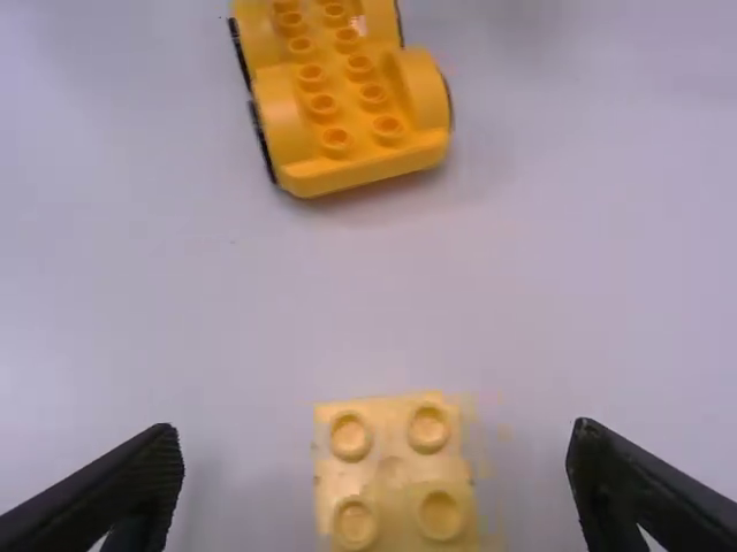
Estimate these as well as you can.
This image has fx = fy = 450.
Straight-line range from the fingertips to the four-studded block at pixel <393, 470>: 0.7 cm.
